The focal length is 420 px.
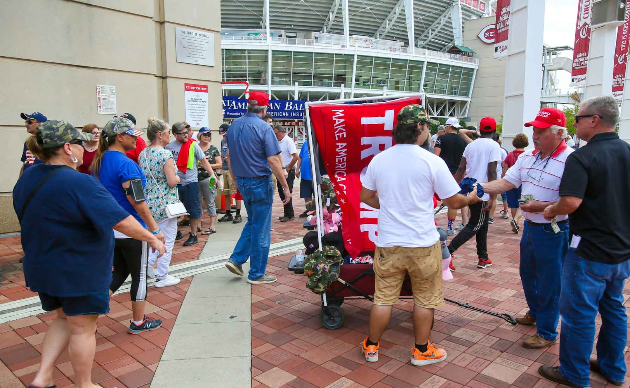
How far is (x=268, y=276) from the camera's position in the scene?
4.97 metres

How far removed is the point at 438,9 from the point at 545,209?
2976 inches

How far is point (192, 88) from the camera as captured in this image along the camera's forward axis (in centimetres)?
880

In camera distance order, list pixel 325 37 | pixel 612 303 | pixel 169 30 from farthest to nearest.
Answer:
pixel 325 37
pixel 169 30
pixel 612 303

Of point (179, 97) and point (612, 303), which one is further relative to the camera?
point (179, 97)

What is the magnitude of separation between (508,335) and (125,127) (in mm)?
3629

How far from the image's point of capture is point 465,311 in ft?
13.6

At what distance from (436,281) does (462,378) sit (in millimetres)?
676

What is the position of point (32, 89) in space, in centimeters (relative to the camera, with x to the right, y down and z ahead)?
(-457, -170, 688)

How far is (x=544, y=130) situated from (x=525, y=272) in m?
1.22

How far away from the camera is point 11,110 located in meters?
6.72

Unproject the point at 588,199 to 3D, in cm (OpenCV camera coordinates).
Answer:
(175, 3, 272)

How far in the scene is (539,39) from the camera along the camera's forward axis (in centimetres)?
969

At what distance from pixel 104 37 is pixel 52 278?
642 cm

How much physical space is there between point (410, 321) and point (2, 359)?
3.32 meters

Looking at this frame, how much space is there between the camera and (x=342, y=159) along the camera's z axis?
3.75 m

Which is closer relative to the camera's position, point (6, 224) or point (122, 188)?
point (122, 188)

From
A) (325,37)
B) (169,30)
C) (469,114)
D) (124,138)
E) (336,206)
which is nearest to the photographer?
(124,138)

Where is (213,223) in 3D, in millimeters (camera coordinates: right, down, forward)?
(-1818, 533, 7613)

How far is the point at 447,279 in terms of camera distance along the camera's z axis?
3.80 m

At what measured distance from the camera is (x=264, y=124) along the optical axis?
187 inches

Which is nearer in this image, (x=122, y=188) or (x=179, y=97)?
(x=122, y=188)

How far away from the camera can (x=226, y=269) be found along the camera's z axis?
5430 millimetres
